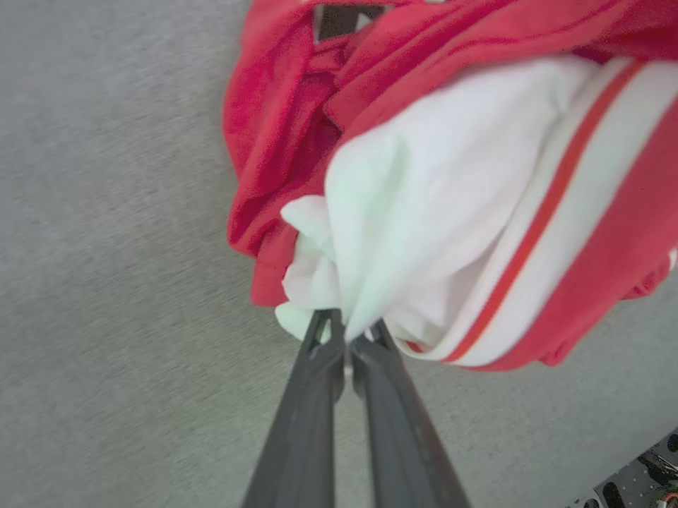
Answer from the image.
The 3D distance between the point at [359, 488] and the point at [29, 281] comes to 203mm.
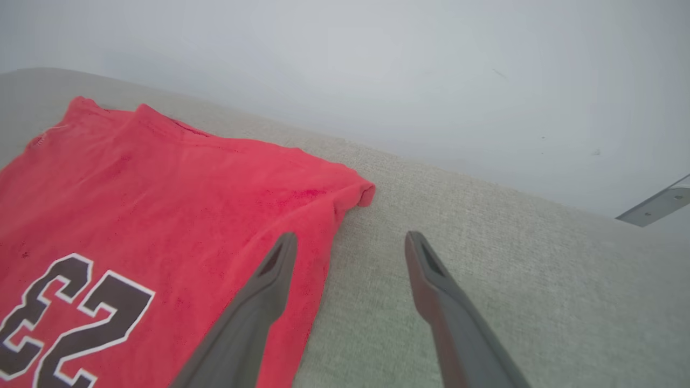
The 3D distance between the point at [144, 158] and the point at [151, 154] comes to 7mm.
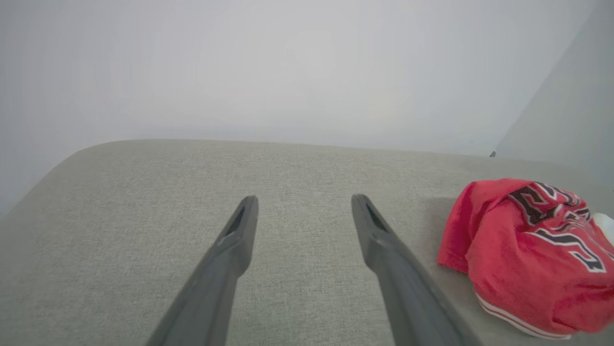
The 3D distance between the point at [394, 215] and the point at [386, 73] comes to 351mm.
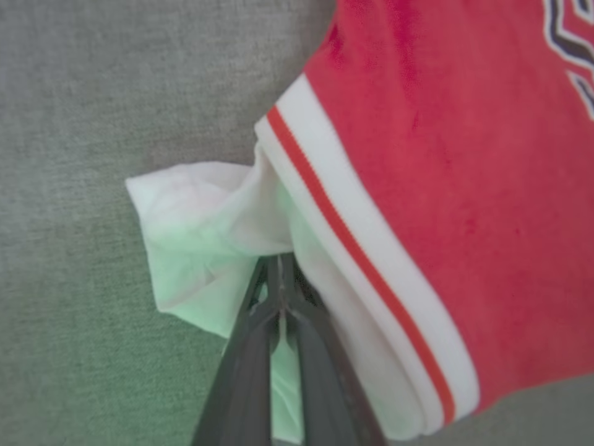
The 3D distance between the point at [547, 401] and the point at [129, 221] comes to 195mm.
